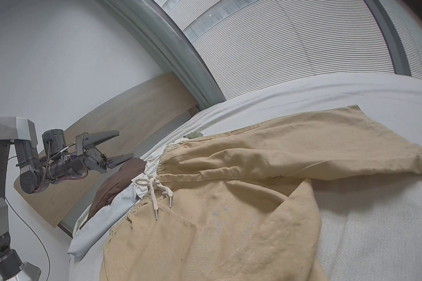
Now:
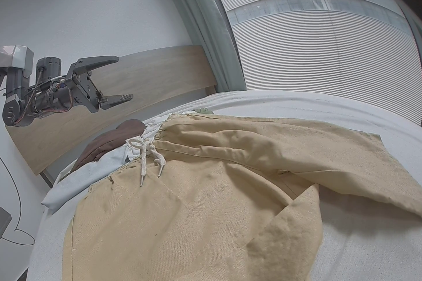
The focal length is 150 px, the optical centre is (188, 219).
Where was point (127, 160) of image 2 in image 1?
[137, 197]
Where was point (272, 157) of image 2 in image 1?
[262, 167]
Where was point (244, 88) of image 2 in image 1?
[223, 99]
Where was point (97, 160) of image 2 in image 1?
[109, 203]
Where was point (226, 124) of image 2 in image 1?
[216, 145]
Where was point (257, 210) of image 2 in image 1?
[262, 215]
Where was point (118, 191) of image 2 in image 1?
[137, 228]
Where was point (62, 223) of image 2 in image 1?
[92, 267]
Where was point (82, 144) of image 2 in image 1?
[90, 191]
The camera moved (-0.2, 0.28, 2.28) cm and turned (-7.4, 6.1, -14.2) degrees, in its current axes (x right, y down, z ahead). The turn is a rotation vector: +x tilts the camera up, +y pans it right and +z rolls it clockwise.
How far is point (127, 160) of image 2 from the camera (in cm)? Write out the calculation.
Same point in image 1: (137, 197)
Lens distortion: too large to triangulate
Depth ≈ 36.9 cm
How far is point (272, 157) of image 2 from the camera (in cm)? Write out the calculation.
Same point in image 1: (262, 167)
Lens distortion: too large to triangulate
Depth ≈ 12.8 cm
